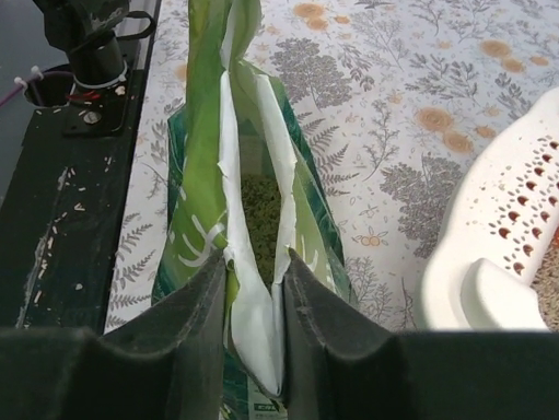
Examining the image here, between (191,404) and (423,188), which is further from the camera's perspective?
(423,188)

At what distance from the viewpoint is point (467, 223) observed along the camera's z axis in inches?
10.48

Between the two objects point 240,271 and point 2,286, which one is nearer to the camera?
point 240,271

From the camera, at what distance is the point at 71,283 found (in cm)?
36.3

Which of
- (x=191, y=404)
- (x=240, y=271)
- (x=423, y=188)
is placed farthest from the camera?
(x=423, y=188)

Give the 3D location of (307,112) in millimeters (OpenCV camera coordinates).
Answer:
(33, -113, 498)

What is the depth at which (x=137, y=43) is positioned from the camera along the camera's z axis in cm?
58.1

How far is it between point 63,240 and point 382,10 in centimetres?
54.5

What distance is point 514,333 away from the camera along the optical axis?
36 millimetres

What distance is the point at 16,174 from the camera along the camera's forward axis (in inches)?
17.20

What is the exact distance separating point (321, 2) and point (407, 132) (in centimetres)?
30.5

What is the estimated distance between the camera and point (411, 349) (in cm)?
3.5

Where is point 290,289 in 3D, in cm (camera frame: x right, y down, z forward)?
(0.3, 1.9, 10.4)

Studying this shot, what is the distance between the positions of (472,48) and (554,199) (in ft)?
1.211

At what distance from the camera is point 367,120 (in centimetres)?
48.9

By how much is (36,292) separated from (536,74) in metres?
0.610

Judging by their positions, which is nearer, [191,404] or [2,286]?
[191,404]

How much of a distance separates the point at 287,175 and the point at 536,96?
0.489m

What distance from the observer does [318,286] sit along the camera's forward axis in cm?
10.6

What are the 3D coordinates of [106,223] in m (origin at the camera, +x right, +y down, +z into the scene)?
(-0.165, 0.013, 0.402)

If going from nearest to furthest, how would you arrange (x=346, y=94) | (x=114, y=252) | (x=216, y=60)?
(x=216, y=60) → (x=114, y=252) → (x=346, y=94)

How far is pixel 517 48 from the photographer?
1.905 feet

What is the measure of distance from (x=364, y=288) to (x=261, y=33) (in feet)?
1.338
